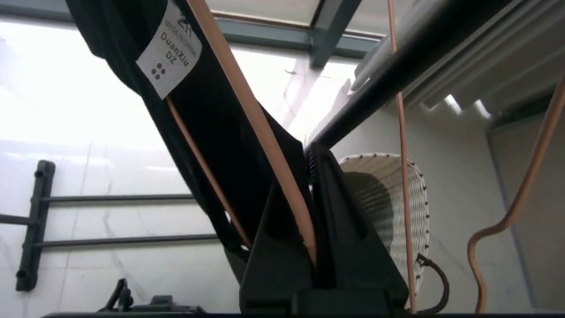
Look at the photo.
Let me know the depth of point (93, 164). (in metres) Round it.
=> 1.1 m
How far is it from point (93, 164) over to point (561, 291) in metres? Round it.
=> 2.0 m
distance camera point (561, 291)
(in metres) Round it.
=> 1.2 m
